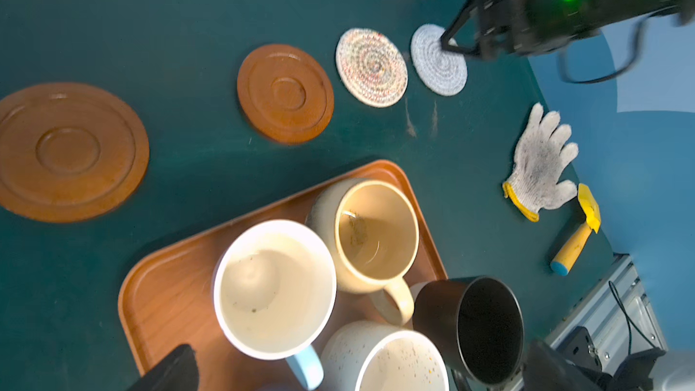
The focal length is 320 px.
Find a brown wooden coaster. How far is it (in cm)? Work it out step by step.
Pixel: (61, 144)
Edges: (60, 82), (60, 222)
Apparent span = 222 - 82 = 140 px
Physical span ≈ 10.5 cm
Depth = focal length · physical span / apparent span = 320 · 10.5 / 140 = 24.0 cm
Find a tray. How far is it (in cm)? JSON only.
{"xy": [164, 301], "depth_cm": 27.0}
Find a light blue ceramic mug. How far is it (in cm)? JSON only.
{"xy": [276, 273], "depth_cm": 30.4}
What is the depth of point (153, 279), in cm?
27.0
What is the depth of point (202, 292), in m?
0.284
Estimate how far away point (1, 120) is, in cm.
24.2
